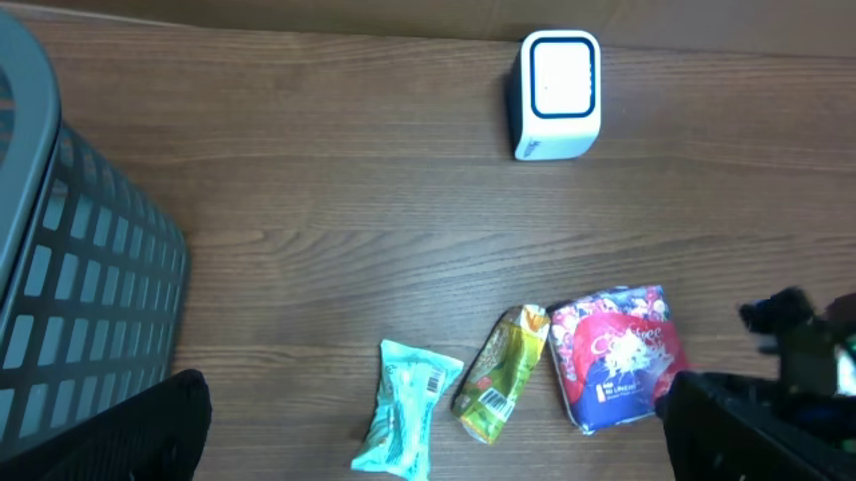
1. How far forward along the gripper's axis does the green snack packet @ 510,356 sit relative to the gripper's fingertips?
10.2 inches
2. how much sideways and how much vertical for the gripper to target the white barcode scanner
5.2 inches right / 0.9 inches up
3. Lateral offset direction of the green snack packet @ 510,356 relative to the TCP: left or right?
right
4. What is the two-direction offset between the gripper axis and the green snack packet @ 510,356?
3.0 inches right / 8.4 inches down
